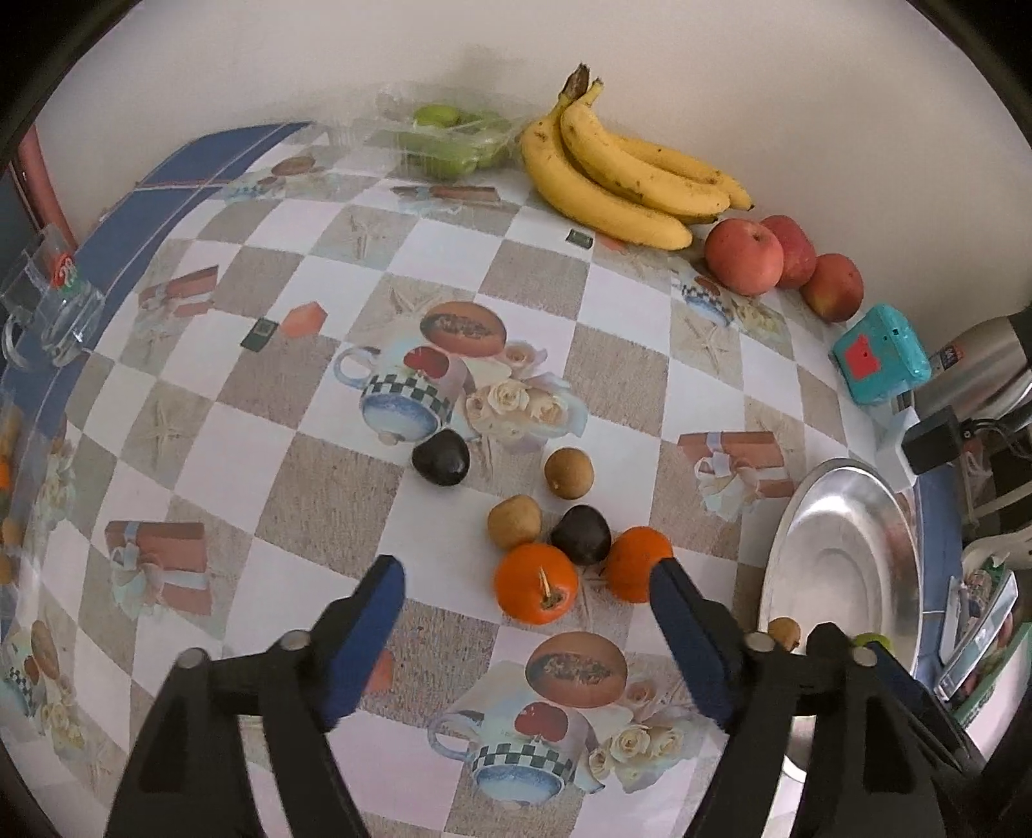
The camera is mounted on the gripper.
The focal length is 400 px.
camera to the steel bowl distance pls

The depth is 22.4 cm.

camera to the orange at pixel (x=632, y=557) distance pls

The depth is 17.0 cm.

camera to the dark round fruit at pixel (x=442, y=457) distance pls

The depth is 18.0 cm.

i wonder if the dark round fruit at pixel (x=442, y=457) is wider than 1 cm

Yes

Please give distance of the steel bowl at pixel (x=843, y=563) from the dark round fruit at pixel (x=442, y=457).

roughly 30.1 cm

